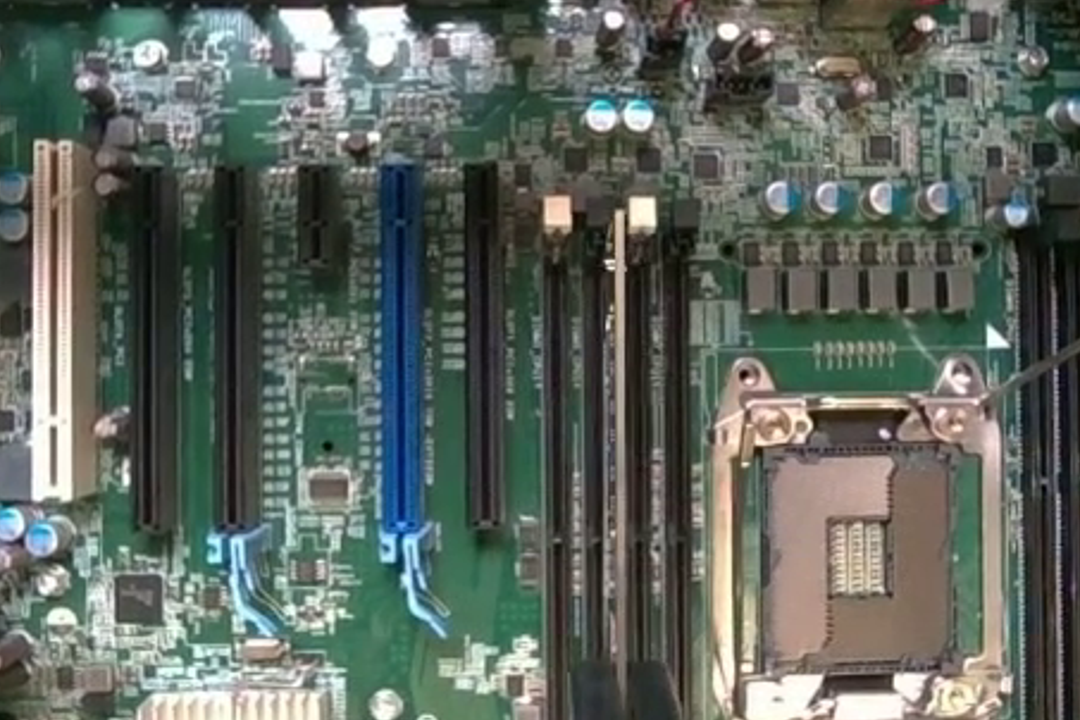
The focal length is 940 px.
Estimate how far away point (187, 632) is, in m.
0.23
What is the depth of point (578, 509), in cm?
23.7
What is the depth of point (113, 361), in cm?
23.4
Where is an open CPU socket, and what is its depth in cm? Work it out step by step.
Location: (859, 556)
Edge pixels: (711, 570), (1004, 567)
Span in pixels = √((1004 - 711)² + (570 - 567)²) = 293 px
Actual span ≈ 7.7 cm
Distance = focal length · actual span / span in pixels = 940 · 7.7 / 293 = 24.7 cm
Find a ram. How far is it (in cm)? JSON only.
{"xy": [623, 699], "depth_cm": 13.3}
